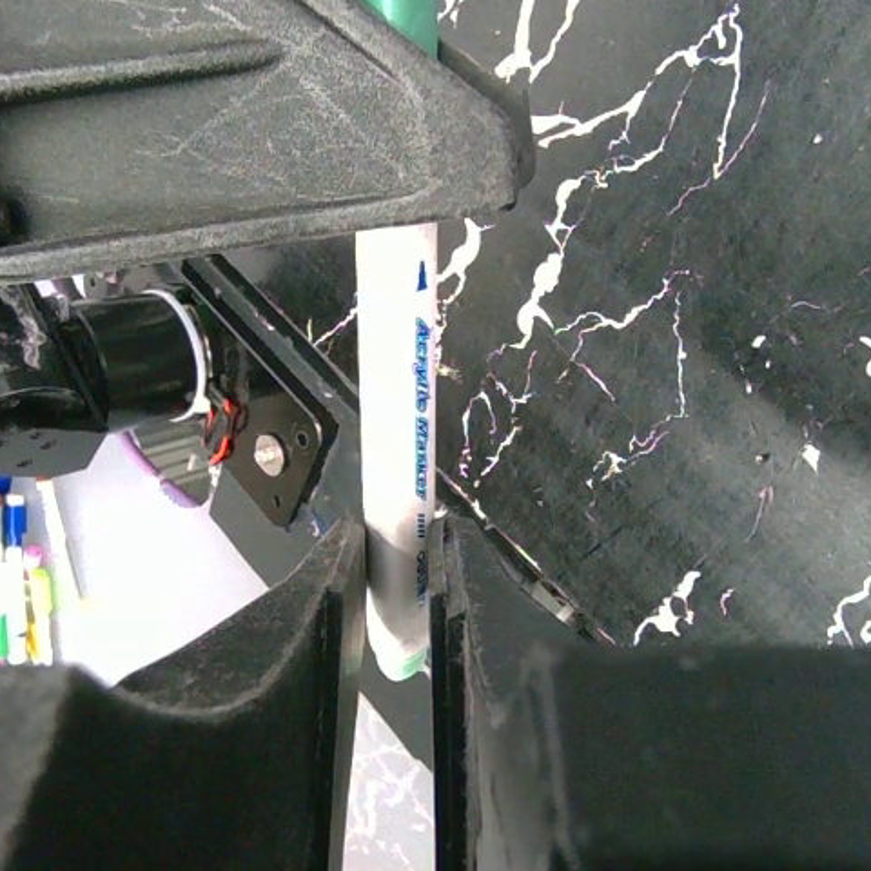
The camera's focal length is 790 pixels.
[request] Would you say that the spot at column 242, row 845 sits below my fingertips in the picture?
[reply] yes
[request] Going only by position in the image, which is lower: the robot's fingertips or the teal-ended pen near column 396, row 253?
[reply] the robot's fingertips
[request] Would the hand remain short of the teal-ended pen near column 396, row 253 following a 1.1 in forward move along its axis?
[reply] no
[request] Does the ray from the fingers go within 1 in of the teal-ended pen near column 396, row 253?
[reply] no
